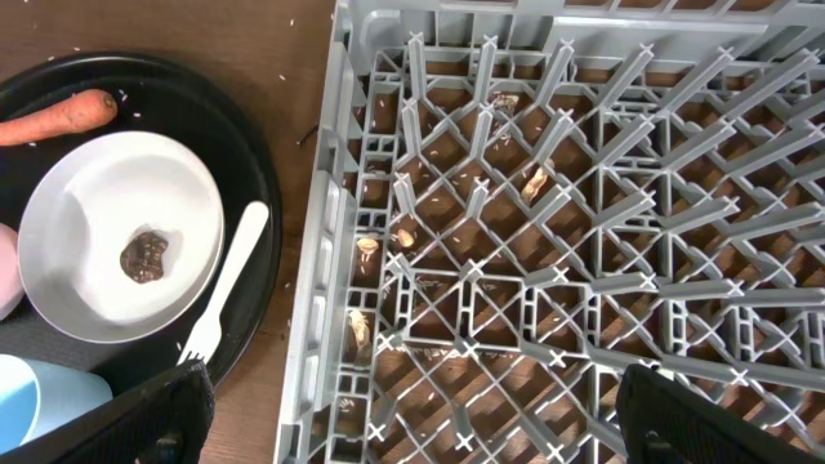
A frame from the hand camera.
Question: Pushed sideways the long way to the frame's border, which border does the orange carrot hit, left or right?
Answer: Right.

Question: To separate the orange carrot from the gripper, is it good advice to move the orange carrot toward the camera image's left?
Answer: Yes.

